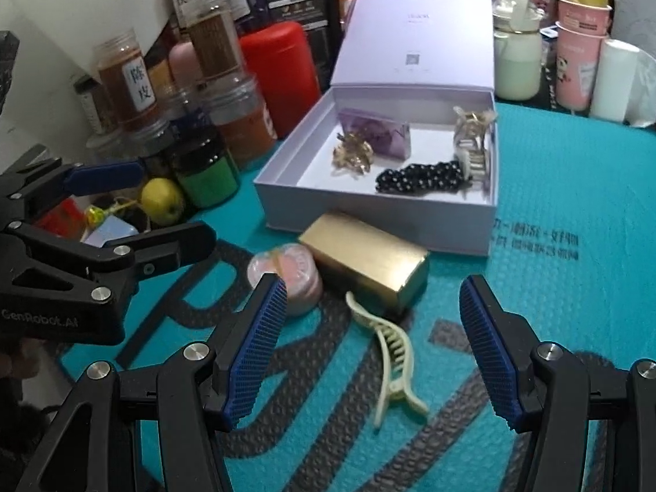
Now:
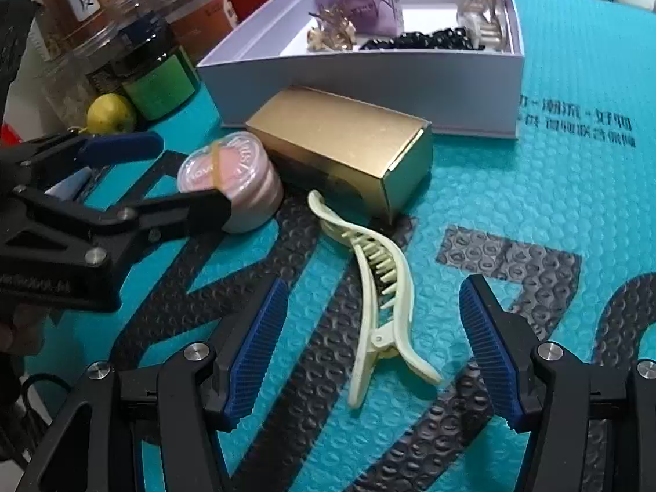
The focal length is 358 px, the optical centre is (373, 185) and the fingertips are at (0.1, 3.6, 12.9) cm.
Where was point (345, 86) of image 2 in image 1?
[369, 216]
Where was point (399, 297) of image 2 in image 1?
[405, 362]
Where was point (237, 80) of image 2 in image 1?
[287, 198]
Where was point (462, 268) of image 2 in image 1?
[445, 346]
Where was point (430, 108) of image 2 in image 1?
[429, 235]
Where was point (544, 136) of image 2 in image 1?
[508, 254]
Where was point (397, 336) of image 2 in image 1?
[404, 385]
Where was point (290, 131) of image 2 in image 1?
[333, 251]
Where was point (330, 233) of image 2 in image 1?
[359, 320]
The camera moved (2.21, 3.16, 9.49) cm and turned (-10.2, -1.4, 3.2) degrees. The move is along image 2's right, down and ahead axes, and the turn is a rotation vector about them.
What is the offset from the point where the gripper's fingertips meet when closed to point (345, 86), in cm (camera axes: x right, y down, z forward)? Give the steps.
Match in image 1: (369, 216)
Lens distortion: small
Without the rotation = (369, 216) rotated by (10.2, 1.4, -3.2) degrees = (378, 152)
Parallax in y = 152 − 86 = 66 px
Pixels from centre = 152 − 185 = -33 px
Depth = (focal length × move down − pixels from centre × move ahead) / parallax = (358 × 3.16 − (-33) × 9.49) / 66 = (1131.28 − (-313.17)) / 66 = 1444.45 / 66 = 21.9 cm
Right of the camera ≈ -1.8 cm
Down from the camera ≈ -6.2 cm
From the fingertips = (right, down, depth) − fingertips = (-1.8, -6.2, 21.9) − (0.1, 3.6, 12.9) = (-1.9, -9.8, 9.0) cm
Between the fingers? no
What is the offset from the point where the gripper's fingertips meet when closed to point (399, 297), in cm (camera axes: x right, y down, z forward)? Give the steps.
Match in image 1: (405, 362)
Lens distortion: too large to triangulate
Depth by eye ≈ 13.6 cm
Right of the camera = (x − centre x) × depth / focal length = (399 − 373) × 13.6 / 358 = 1.0 cm
Down from the camera = (y − centre y) × depth / focal length = (297 − 185) × 13.6 / 358 = 4.3 cm
From the fingertips = (right, down, depth) − fingertips = (1.0, 4.3, 13.6) − (0.1, 3.6, 12.9) = (0.9, 0.7, 0.7) cm
Between the fingers? yes
